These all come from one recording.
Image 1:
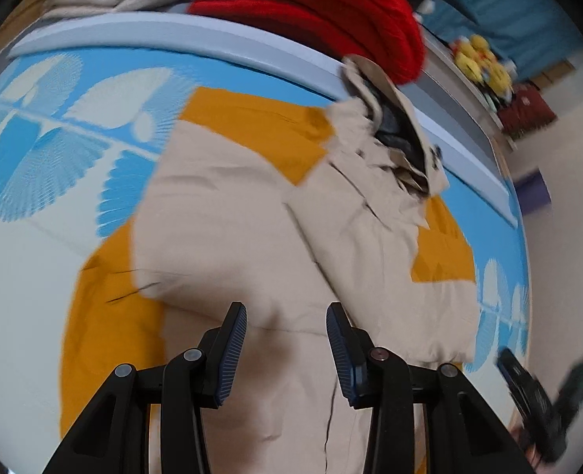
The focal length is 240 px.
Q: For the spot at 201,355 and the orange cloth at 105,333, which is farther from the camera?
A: orange cloth at 105,333
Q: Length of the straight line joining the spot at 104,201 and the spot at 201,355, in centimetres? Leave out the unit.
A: 23.3
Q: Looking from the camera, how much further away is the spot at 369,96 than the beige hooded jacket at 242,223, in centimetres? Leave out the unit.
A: 13.1
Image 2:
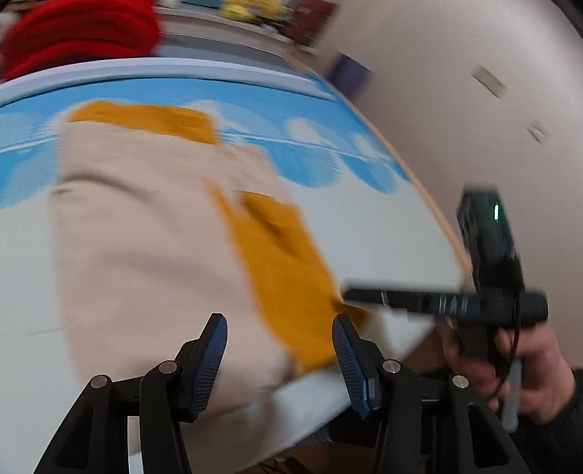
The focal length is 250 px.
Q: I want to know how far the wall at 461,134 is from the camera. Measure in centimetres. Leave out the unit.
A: 98.7
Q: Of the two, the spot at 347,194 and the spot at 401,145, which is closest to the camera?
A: spot at 347,194
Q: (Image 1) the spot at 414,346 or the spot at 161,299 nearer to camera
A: spot at 161,299
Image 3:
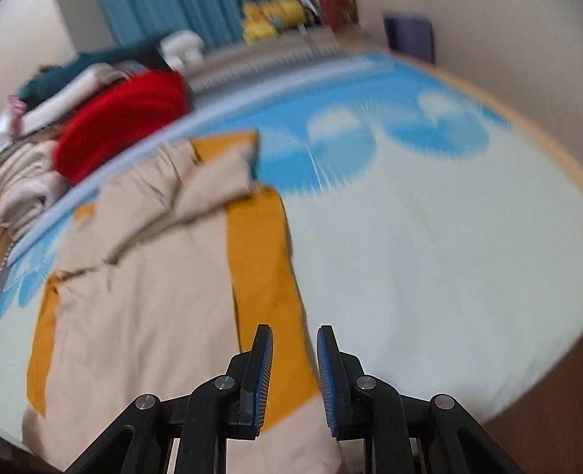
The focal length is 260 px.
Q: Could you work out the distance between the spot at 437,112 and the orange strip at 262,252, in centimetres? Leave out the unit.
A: 54.7
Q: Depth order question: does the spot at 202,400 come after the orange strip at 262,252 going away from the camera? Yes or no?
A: no
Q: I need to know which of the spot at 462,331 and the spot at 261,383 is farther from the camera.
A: spot at 462,331
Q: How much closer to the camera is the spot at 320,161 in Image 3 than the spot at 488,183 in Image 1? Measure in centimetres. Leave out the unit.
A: 15.8
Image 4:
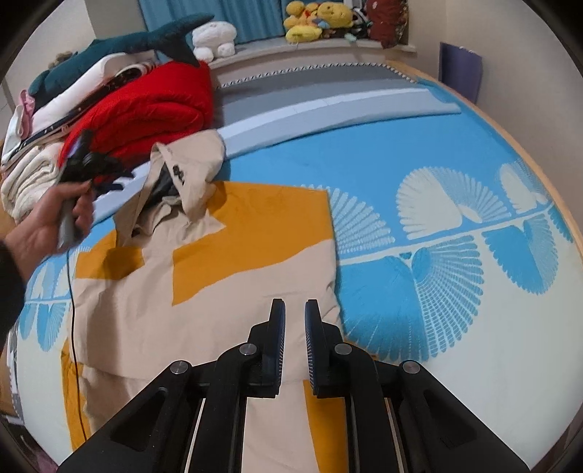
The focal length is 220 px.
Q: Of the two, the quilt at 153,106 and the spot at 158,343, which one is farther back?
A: quilt at 153,106
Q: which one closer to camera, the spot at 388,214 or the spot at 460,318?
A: spot at 460,318
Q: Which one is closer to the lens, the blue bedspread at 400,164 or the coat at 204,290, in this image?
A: coat
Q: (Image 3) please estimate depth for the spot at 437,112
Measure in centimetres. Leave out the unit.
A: 52.3
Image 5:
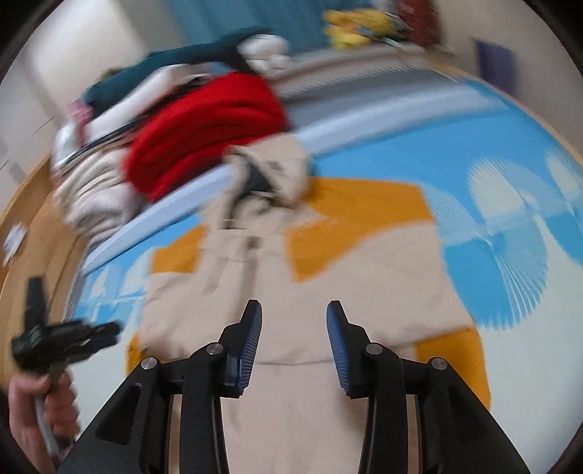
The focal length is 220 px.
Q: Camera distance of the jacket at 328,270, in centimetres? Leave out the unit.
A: 32.5
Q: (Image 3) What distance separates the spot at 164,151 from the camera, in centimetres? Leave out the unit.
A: 57.7
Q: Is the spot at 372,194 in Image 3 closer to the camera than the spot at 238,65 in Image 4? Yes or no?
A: yes
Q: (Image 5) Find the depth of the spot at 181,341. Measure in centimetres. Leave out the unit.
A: 33.3
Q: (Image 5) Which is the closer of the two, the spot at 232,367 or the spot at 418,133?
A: spot at 232,367
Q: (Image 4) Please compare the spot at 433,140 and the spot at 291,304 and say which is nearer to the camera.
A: spot at 291,304
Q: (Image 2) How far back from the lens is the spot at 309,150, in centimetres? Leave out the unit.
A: 61.1
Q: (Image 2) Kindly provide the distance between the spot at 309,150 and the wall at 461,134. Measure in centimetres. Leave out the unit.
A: 97.1
